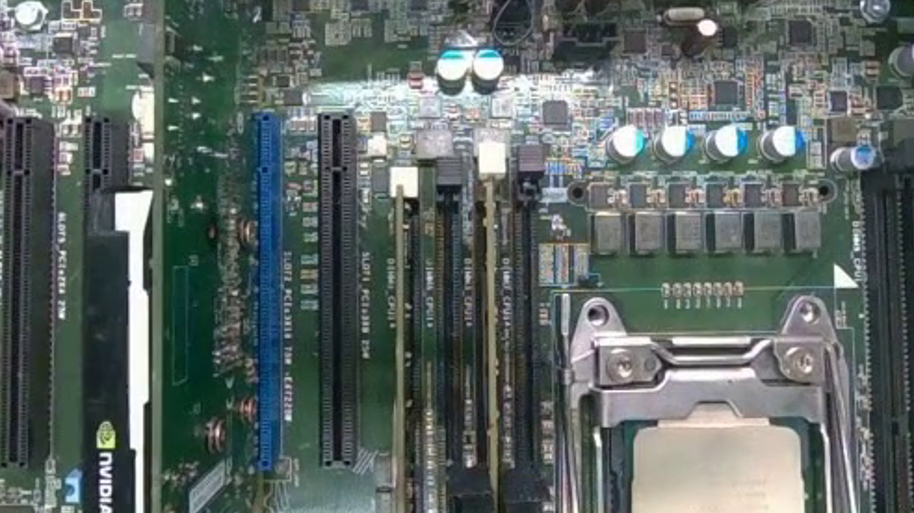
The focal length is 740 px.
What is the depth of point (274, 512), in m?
0.191
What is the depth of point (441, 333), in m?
0.191
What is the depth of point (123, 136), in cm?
19.5
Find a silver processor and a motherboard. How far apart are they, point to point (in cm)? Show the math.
Silver processor: at (719, 487), depth: about 18.4 cm
Motherboard: at (692, 95), depth: about 19.6 cm
Offset across the image: about 10.1 cm
Depth offset = 19.6 - 18.4 = 1.2 cm
Distance = sqrt(offset across the image^2 + depth offset^2) = sqrt(10.1^2 + 1.2^2) = 10.2 cm
